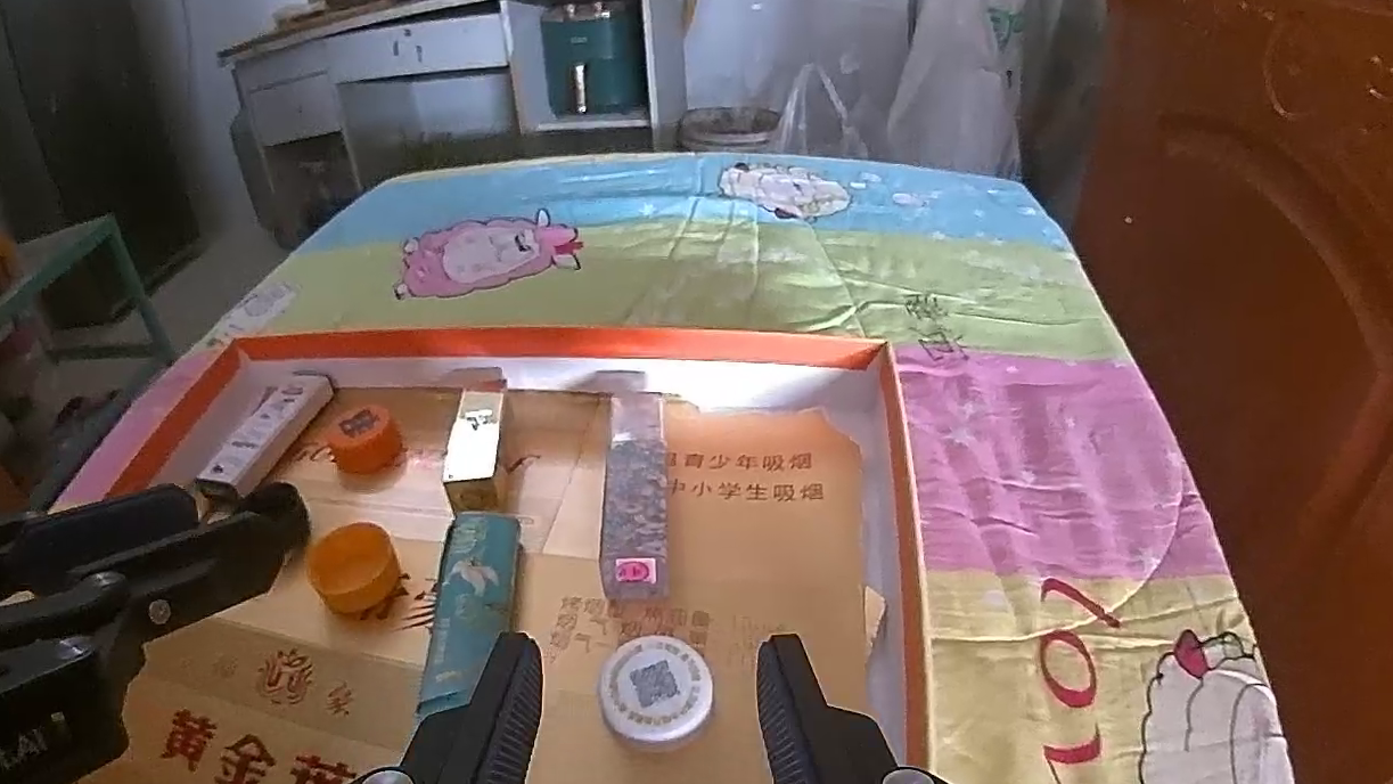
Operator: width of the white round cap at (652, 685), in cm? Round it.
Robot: roughly 3 centimetres
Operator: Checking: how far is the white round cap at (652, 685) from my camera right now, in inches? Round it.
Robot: 7 inches or so.
